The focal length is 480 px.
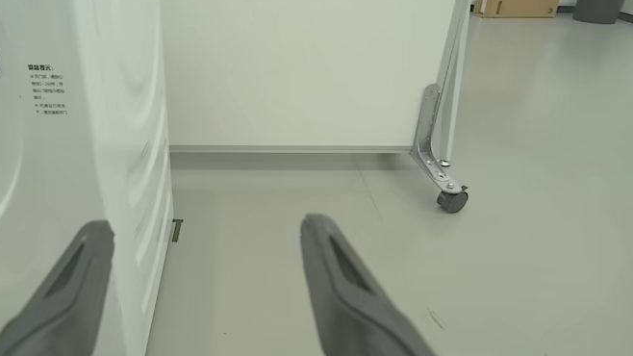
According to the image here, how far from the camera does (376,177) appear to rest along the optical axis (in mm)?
1200

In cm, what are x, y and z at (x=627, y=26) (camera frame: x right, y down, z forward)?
(159.7, -79.5, 284.5)

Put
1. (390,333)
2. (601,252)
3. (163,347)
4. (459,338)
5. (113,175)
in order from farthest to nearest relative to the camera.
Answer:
(601,252) > (459,338) > (163,347) > (113,175) > (390,333)

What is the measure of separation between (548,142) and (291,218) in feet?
2.676

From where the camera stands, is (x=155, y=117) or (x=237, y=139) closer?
(x=155, y=117)

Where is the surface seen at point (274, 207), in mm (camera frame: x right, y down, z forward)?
(-91, 64, 1041)

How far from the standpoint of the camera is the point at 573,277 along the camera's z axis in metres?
0.942

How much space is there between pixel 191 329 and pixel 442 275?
0.447m

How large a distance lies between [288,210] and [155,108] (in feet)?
1.388

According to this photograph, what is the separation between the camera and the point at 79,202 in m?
0.426

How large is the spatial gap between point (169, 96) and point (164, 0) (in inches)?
8.31

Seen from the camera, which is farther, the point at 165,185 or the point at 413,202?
the point at 413,202

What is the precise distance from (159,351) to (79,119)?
1.380ft

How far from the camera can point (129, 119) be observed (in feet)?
1.720

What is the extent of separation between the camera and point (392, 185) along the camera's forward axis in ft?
3.845

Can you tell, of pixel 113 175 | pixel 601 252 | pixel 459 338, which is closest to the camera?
pixel 113 175

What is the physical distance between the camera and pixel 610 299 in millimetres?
898

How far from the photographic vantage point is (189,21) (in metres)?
0.966

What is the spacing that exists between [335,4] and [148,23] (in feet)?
1.561

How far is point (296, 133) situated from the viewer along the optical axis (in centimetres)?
113.8

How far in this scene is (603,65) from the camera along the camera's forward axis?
215.4 cm

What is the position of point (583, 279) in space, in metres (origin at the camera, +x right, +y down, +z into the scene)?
(0.451, 0.175, 0.940)

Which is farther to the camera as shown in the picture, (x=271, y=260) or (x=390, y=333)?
(x=271, y=260)
